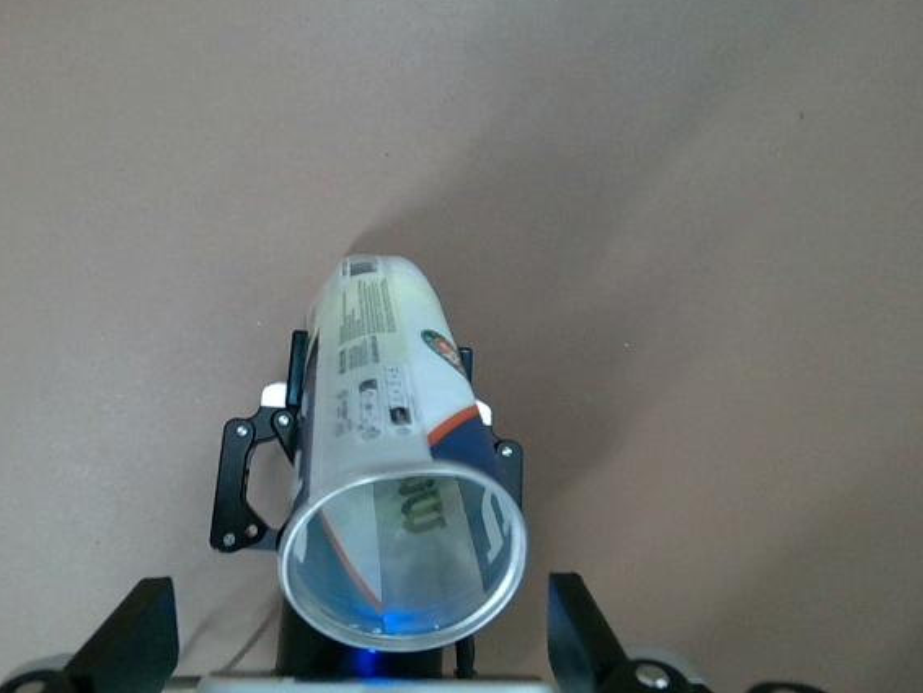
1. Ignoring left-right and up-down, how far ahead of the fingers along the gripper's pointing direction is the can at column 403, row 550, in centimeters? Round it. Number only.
4
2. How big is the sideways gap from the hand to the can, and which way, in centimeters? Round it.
right 1
